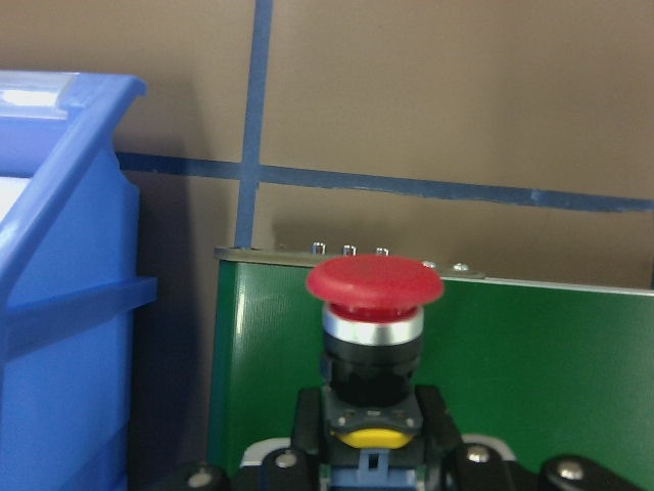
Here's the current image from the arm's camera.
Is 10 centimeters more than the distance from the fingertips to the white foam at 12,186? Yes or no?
No

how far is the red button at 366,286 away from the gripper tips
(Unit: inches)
2.2

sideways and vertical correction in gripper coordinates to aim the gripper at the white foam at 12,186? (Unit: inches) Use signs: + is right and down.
(-7.2, -3.1)

